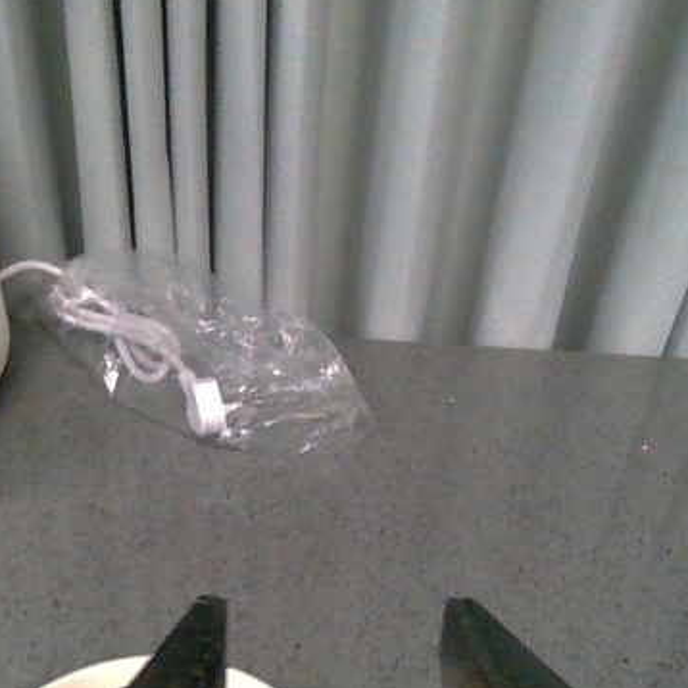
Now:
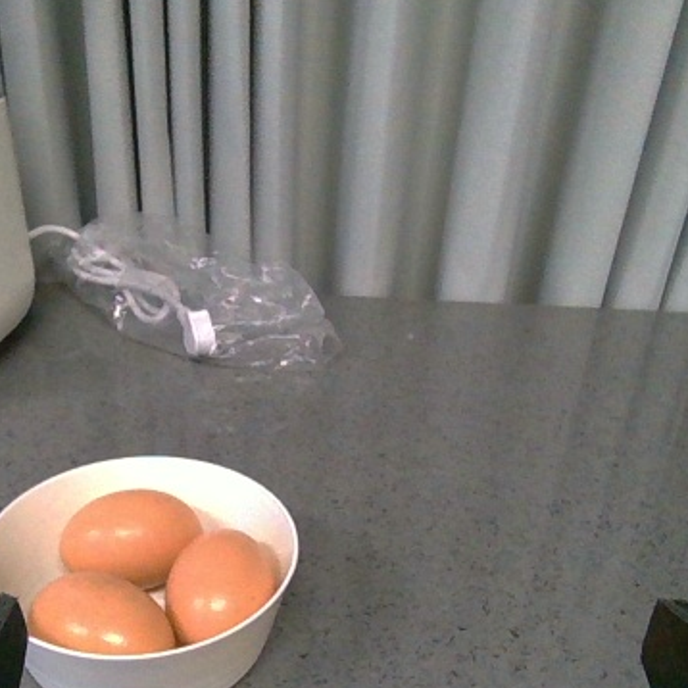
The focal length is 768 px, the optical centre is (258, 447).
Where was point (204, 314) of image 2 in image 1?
[213, 386]
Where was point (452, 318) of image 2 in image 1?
[496, 372]
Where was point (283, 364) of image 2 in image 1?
[306, 448]
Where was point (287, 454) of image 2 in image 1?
[317, 589]
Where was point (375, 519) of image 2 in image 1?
out of view
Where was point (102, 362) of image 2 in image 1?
[90, 441]
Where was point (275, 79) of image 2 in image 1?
[296, 94]
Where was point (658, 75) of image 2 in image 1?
out of view
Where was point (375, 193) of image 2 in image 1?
[408, 224]
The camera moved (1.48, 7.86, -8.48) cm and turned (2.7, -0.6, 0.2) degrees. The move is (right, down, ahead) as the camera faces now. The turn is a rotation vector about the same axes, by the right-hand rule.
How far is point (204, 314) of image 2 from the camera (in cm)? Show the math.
In image 1: (213, 386)
Lens distortion: small
Corrected for the turn = (213, 386) rotated by (-2.7, 0.6, -0.2) degrees = (221, 422)
Parallax in y = 422 - 314 = 108 px
Pixels from centre = 422 - 447 = -25 px
Depth = (focal length * move down - pixels from centre * move ahead) / parallax = (768 * 7.86 - (-25) * (-8.48)) / 108 = (6036.48 - 212) / 108 = 5824.48 / 108 = 53.9 cm
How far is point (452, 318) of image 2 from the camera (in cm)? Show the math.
In image 1: (496, 372)
Lens distortion: small
Corrected for the turn = (496, 372) rotated by (-2.7, 0.6, -0.2) degrees = (504, 407)
Parallax in y = 407 - 318 = 89 px
Pixels from centre = 407 - 447 = -40 px
Depth = (focal length * move down - pixels from centre * move ahead) / parallax = (768 * 7.86 - (-40) * (-8.48)) / 89 = (6036.48 - 339.2) / 89 = 5697.28 / 89 = 64.0 cm
